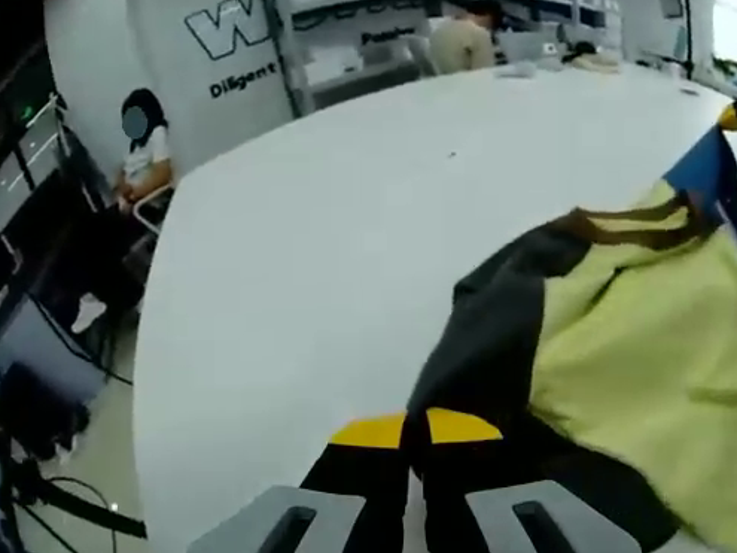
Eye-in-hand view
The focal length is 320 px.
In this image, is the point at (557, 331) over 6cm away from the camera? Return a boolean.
True

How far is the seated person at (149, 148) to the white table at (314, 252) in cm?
160.7cm.

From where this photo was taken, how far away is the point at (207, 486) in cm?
17.0cm.

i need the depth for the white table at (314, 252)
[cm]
32.6cm.

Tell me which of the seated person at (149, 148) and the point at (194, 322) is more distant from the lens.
The seated person at (149, 148).

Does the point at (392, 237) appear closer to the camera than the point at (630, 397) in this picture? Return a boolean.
False

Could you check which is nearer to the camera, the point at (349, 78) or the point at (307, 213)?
The point at (307, 213).

